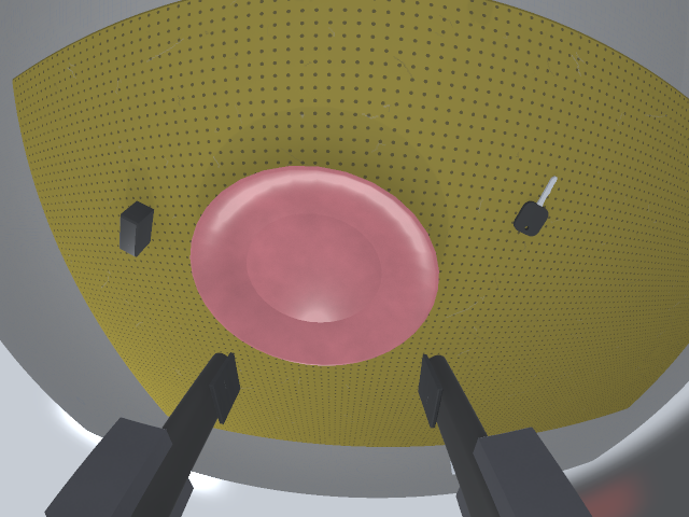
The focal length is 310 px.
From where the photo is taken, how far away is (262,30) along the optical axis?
149mm

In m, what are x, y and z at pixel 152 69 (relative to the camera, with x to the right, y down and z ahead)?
(-0.137, -0.134, 0.159)

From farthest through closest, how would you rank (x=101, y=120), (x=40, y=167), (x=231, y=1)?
(x=40, y=167), (x=101, y=120), (x=231, y=1)

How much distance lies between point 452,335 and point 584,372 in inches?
10.92

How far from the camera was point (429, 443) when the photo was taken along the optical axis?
47.3cm

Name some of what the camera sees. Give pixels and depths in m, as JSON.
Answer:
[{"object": "block", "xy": [136, 228], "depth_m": 0.205}, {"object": "plate", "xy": [314, 265], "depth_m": 0.246}, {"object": "key", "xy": [534, 213], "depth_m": 0.208}]

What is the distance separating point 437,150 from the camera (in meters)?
0.190

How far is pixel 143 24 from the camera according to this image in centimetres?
13.7

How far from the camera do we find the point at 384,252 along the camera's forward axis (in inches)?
9.14

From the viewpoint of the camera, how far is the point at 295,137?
0.625 feet

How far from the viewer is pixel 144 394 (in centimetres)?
186.5

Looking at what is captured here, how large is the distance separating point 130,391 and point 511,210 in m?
2.726

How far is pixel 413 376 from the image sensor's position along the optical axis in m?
0.339

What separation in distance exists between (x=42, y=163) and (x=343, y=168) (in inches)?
12.36

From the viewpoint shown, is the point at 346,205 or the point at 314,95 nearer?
the point at 314,95

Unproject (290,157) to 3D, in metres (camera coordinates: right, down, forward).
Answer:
(-0.037, -0.069, 0.199)

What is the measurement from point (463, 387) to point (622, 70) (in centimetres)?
38.6

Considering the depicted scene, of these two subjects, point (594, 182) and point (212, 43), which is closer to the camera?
point (212, 43)
